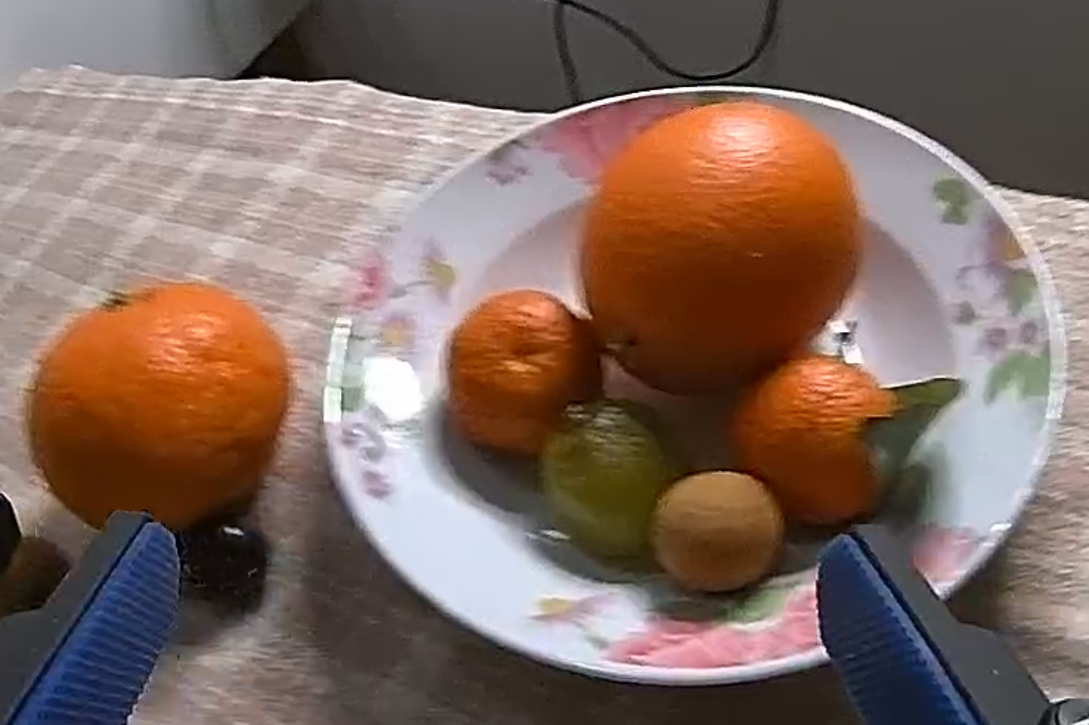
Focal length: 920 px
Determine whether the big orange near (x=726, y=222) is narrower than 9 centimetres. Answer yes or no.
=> yes
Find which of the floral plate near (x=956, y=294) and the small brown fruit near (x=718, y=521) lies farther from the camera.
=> the floral plate
